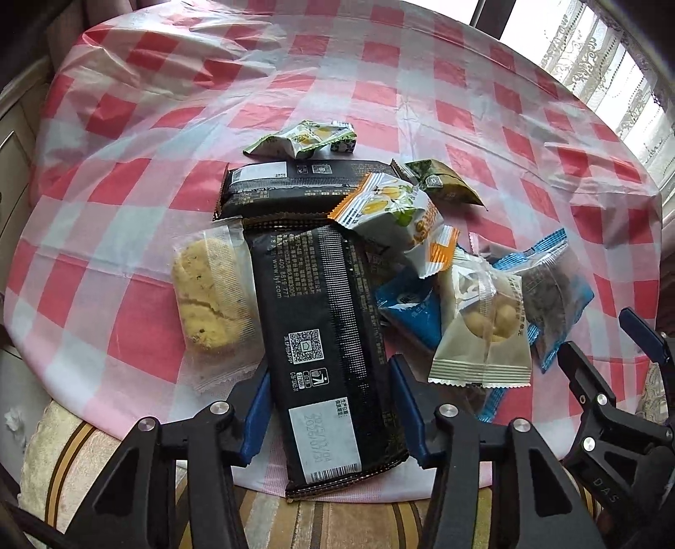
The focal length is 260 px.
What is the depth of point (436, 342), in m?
0.12
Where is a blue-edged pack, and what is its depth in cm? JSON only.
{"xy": [556, 292], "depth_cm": 12.7}
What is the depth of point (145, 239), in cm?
14.5
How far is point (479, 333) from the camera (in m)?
0.11
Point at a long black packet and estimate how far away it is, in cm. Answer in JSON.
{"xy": [324, 347], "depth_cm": 10.6}
